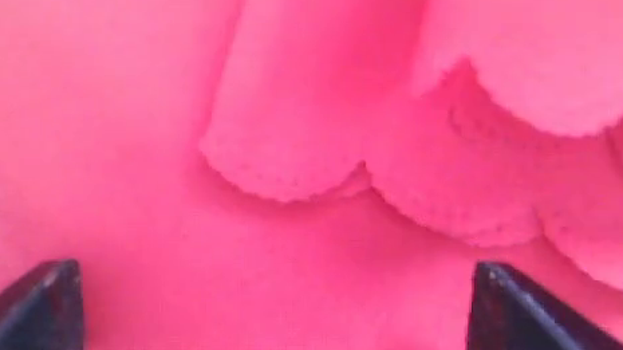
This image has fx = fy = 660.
What distance lies between the cloth at 273,81 and the tips of the gripper?
(a) 4cm
(b) 12cm
(c) 7cm
(d) 3cm
a
